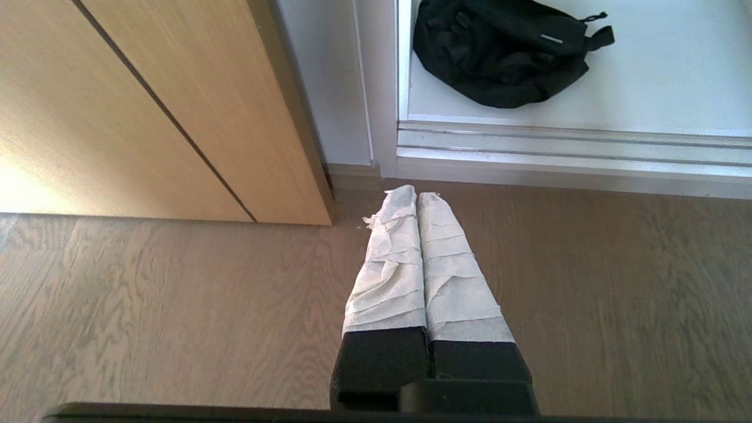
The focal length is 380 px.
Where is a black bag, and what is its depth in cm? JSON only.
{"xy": [505, 47], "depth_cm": 77.1}
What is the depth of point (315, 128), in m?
0.665
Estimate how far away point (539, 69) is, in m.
0.731
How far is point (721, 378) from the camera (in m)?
0.643
